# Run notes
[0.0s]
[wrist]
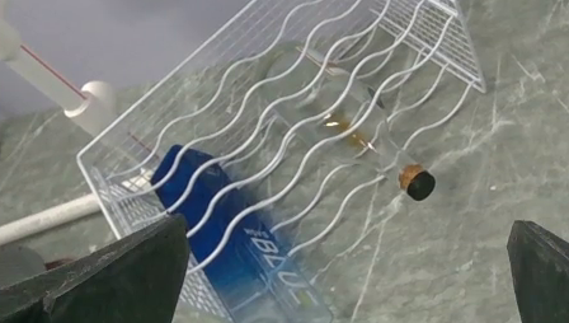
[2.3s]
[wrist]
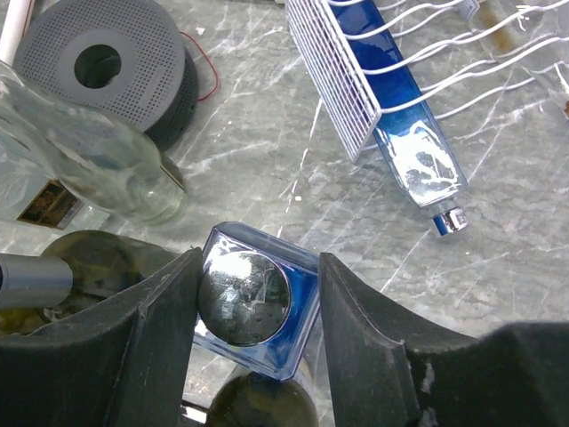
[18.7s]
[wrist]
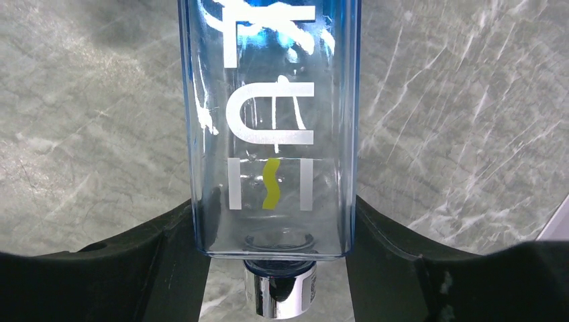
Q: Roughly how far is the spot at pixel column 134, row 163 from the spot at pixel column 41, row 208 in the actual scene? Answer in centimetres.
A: ~5 centimetres.
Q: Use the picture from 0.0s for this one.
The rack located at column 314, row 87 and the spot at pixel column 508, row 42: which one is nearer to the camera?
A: The spot at pixel column 508, row 42.
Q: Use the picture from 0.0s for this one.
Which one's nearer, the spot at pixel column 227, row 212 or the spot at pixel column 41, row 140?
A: The spot at pixel column 227, row 212.
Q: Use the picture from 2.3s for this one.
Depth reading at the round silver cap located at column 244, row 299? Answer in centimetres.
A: ~14 centimetres.
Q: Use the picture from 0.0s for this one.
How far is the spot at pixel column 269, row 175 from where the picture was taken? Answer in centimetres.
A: ~67 centimetres.
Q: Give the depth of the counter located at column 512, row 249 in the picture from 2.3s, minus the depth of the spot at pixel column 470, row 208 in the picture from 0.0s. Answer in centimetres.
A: -9 centimetres.
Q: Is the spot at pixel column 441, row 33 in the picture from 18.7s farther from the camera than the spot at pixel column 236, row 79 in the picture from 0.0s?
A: No.
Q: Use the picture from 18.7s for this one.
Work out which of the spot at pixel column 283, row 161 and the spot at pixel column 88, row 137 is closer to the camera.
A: The spot at pixel column 283, row 161.
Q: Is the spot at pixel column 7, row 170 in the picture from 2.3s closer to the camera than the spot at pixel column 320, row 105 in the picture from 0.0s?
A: Yes.
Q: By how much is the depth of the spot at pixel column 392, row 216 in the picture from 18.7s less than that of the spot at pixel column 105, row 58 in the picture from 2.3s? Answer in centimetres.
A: 26 centimetres.
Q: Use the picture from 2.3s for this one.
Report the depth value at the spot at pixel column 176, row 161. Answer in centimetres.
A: ~47 centimetres.
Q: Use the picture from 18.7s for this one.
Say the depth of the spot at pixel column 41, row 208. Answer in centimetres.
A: ~14 centimetres.
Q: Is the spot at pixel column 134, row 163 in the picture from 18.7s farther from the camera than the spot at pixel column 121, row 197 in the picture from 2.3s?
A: No.
